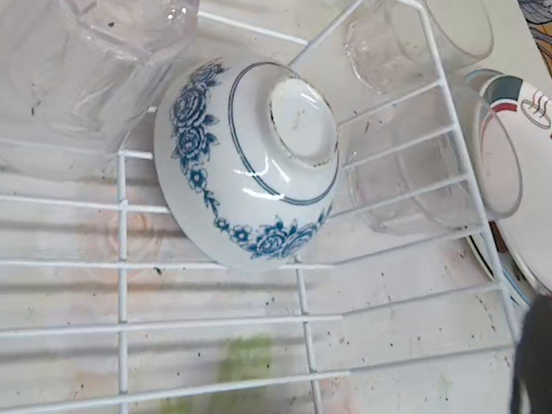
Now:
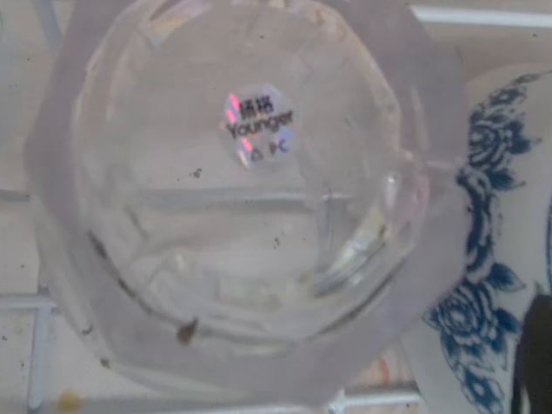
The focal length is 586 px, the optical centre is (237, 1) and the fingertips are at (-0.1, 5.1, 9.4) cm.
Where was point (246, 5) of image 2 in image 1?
out of view
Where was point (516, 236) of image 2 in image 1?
[216, 102]
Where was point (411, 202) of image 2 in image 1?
[177, 24]
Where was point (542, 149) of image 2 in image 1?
[228, 71]
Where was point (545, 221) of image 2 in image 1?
[228, 95]
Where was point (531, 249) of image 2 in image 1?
[222, 107]
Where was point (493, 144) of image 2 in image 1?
[208, 72]
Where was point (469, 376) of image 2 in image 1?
[192, 172]
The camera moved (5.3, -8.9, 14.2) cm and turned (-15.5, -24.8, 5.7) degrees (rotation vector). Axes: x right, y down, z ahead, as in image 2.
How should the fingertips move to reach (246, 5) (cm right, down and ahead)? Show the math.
Match in image 1: out of view, so can't triangulate
Depth by eye: about 9.2 cm
Right of the camera = (x - centre x) * depth / focal length = (246 - 237) * 9.2 / 586 = 0.1 cm
Down from the camera = (y - centre y) * depth / focal length = (5 - 1) * 9.2 / 586 = 0.1 cm
From the fingertips = (right, down, depth) - fingertips = (0.1, 0.1, 9.2) - (-0.1, 5.1, 9.4) = (0.2, -5.0, -0.2) cm
Between the fingers? no
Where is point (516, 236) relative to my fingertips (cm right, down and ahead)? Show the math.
Match in image 1: (216, 102)
Lens distortion: small
With the camera's turn undone = (216, 102) rotated by (15.5, 24.8, -5.7) degrees = (486, -70)
Parallax in y = -70 - 236 = -306 px
Pixels from centre = -70 - 1 = -71 px
Depth = (focal length * move down - pixels from centre * move ahead) / parallax = (586 * (-8.9) - (-71) * 14.2) / (-306) = (-5215.4 - (-1008.2)) / (-306) = -4207.2 / (-306) = 13.7 cm
Right of the camera: about 6.6 cm
Down from the camera: about 5.2 cm
From the fingertips = (right, down, depth) - fingertips = (6.6, 5.2, 13.7) - (-0.1, 5.1, 9.4) = (6.7, 0.1, 4.3) cm
Between the fingers? no
